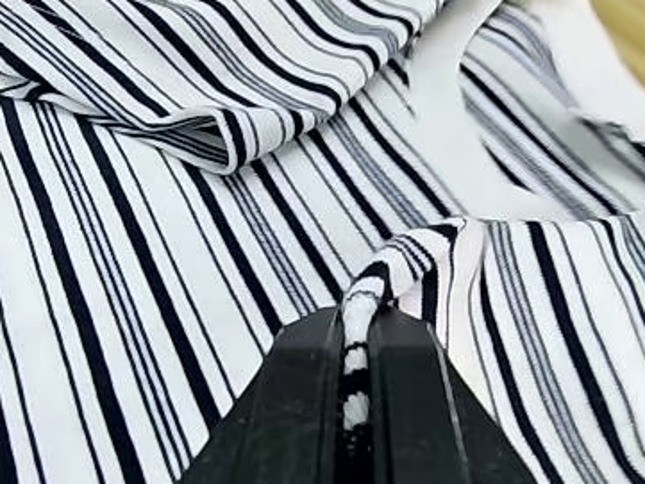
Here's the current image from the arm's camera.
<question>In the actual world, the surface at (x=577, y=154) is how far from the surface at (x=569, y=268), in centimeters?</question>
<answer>4.7cm</answer>
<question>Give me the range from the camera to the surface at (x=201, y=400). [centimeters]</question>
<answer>11.5cm</answer>
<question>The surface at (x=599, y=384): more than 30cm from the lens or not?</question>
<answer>no</answer>
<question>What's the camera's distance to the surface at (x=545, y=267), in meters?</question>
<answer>0.122m</answer>
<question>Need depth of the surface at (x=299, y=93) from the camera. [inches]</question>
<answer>6.5in</answer>
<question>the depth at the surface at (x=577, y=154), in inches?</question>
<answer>6.0in</answer>
